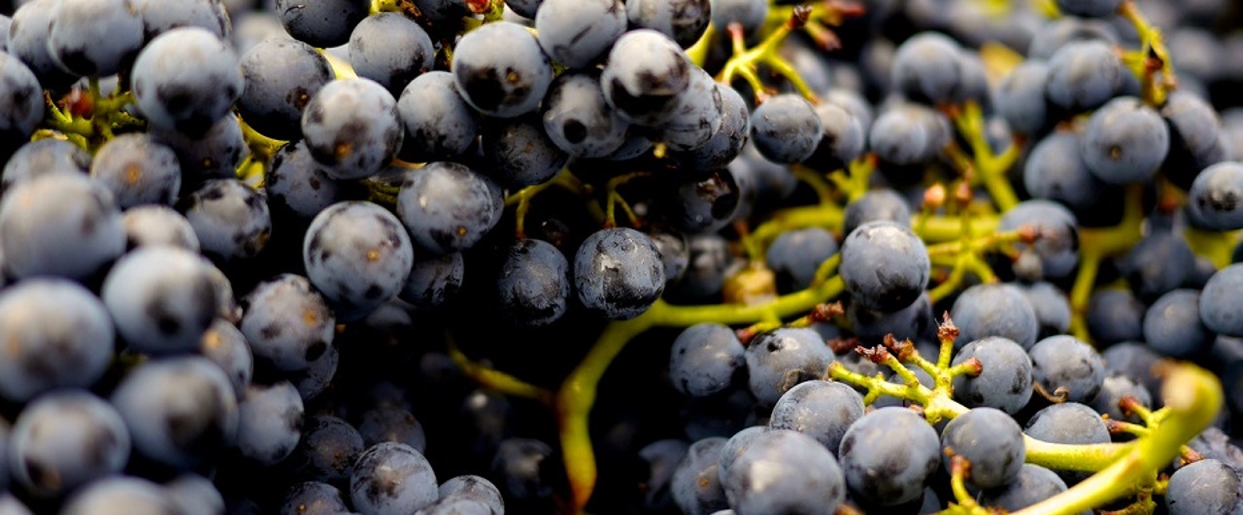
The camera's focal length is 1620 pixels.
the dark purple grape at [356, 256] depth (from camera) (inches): 7
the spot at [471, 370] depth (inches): 9
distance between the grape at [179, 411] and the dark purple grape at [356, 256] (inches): 1
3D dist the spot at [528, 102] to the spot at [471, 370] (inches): 2
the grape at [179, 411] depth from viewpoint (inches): 6
